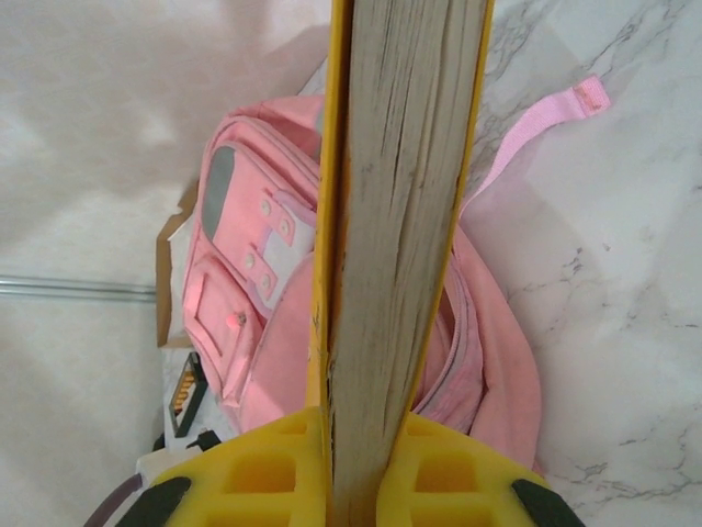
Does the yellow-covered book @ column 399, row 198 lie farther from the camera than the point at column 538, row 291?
No
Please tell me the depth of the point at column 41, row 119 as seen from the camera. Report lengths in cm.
49.8 cm
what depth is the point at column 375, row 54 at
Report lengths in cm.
4.4 cm
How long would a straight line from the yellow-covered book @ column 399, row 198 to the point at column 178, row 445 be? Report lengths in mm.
845 mm
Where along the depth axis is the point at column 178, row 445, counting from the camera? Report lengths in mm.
763 mm
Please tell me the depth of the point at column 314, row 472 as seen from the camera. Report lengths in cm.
6.6 cm
